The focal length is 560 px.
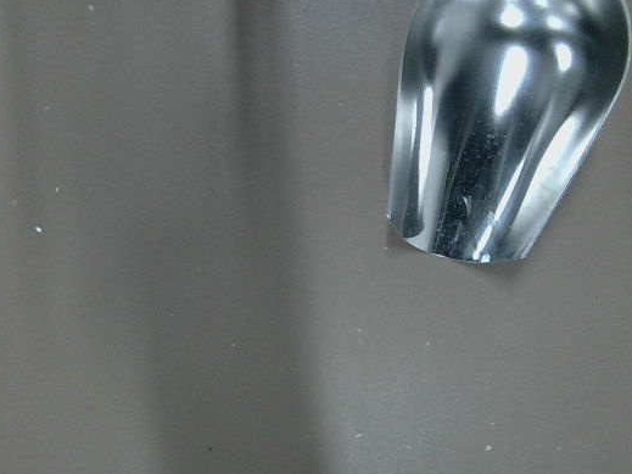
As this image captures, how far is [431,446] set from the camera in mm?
294

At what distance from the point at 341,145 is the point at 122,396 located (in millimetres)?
177

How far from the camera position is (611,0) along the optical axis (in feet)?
0.771

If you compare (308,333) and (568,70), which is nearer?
(568,70)

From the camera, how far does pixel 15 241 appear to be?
0.305 metres

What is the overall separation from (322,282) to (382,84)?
0.347 ft

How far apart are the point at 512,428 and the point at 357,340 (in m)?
0.092

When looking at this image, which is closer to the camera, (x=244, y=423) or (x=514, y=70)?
(x=514, y=70)

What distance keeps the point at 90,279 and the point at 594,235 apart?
0.859 ft

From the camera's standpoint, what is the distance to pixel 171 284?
30.0 cm

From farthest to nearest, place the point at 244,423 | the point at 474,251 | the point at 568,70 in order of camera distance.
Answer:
the point at 244,423 → the point at 474,251 → the point at 568,70

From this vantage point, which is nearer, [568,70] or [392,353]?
[568,70]

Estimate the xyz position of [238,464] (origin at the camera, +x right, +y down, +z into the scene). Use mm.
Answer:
(-41, 121, 304)

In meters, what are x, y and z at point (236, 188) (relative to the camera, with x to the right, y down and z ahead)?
(-0.041, -0.025, 0.293)

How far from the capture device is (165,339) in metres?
0.302

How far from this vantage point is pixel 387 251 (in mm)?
289

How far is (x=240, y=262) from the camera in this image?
0.971ft

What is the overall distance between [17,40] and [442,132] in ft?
0.735

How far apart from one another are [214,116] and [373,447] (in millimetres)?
191

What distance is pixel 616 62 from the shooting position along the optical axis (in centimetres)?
24.4

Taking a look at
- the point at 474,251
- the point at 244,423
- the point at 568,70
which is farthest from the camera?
the point at 244,423

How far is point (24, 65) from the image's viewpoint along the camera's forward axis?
0.978 feet

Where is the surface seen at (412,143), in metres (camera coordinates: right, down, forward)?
(0.047, -0.046, 0.272)
